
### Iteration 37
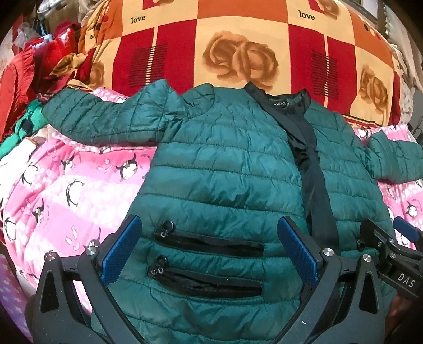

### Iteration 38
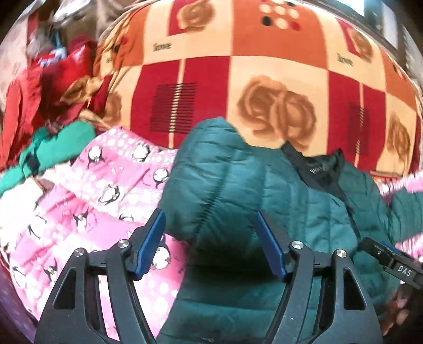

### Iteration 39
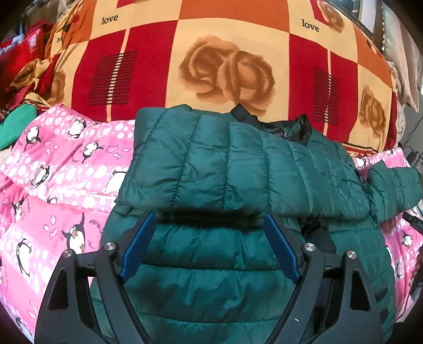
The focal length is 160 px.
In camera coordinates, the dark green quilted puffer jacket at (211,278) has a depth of 11cm.
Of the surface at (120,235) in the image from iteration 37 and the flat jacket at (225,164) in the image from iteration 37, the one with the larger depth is the flat jacket at (225,164) in the image from iteration 37.
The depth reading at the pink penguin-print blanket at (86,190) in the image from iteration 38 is 26cm.
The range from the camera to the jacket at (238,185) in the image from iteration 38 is 17cm.
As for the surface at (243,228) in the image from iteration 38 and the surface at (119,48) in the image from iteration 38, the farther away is the surface at (119,48) in the image from iteration 38.
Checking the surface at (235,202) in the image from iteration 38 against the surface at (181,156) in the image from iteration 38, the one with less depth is the surface at (235,202) in the image from iteration 38.
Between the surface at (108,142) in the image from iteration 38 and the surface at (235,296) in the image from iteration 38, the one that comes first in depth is the surface at (235,296) in the image from iteration 38.
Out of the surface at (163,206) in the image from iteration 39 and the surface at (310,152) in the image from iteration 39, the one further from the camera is the surface at (310,152) in the image from iteration 39.
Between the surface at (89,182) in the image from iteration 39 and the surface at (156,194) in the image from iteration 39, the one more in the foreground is the surface at (156,194) in the image from iteration 39.
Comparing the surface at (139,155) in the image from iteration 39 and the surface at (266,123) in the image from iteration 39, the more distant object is the surface at (266,123) in the image from iteration 39.
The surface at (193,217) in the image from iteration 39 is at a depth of 15cm.
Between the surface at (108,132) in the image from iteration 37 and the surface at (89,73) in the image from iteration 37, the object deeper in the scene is the surface at (89,73) in the image from iteration 37.
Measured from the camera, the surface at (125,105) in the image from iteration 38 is 40cm away.
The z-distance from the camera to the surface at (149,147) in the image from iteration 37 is 26cm.
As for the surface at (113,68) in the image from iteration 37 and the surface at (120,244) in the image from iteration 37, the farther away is the surface at (113,68) in the image from iteration 37.
